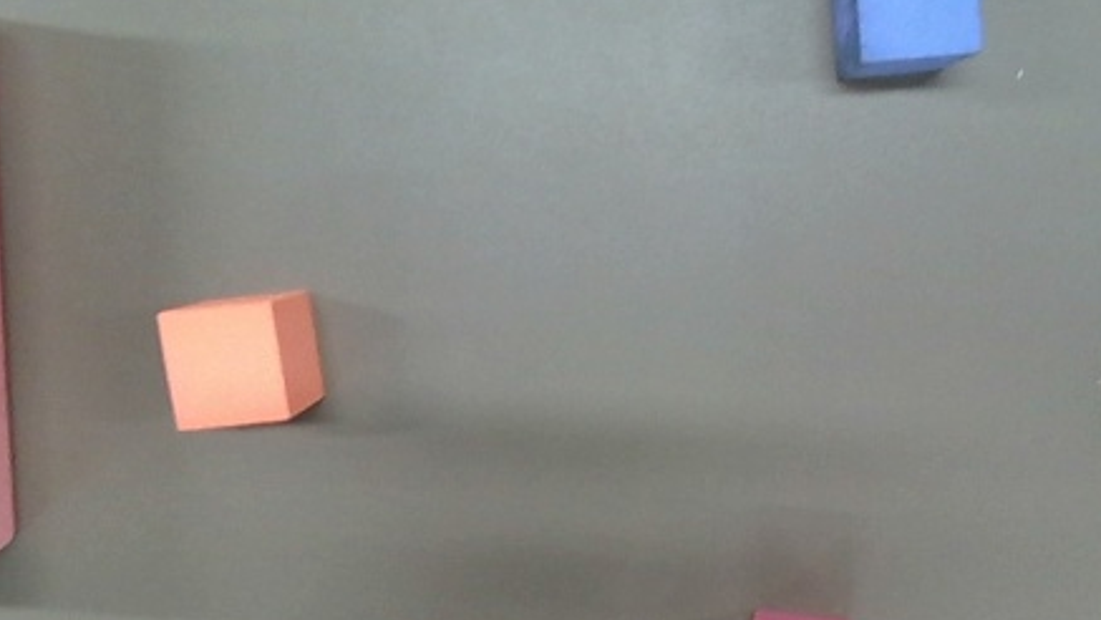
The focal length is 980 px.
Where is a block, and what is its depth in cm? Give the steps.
Position in the image: (240, 354)
Endpoints: (167, 372), (319, 350)
Size in the image = sqrt((319 - 167)**2 + (372 - 350)**2) = 154 px
Real size ~ 8.0 cm
Distance = focal length * real size / size in the image = 980 * 8.0 / 154 = 50.9 cm
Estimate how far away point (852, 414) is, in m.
0.563
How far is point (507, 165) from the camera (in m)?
0.536
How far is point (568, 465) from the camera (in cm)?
57.1
